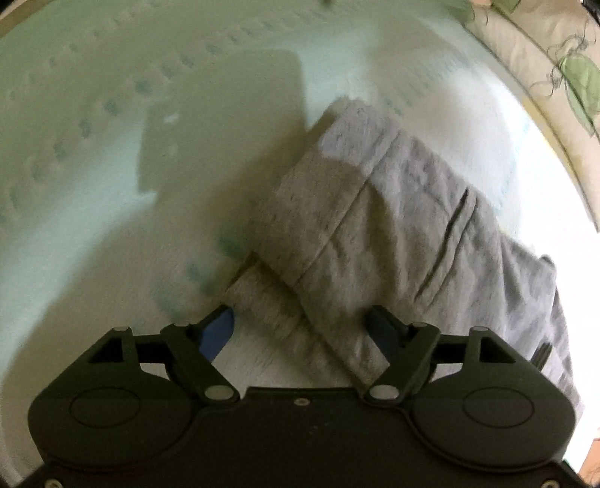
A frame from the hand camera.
**Depth reading at the point at x=415, y=127? Answer in a sentence.**
In this image, the depth of the point at x=415, y=127 is roughly 235 millimetres.

**Depth reading at the point at x=459, y=410? Answer in a sentence.**
In this image, the depth of the point at x=459, y=410 is roughly 49 millimetres.

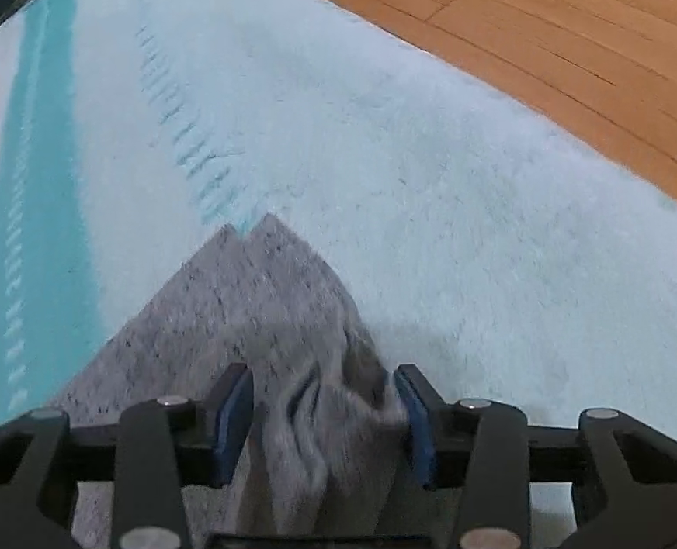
**Depth reading at the point at x=287, y=63? Answer in a sentence.**
In this image, the depth of the point at x=287, y=63 is roughly 324 millimetres.

**Depth reading at the point at x=581, y=125? Answer in a sentence.**
In this image, the depth of the point at x=581, y=125 is roughly 710 millimetres.

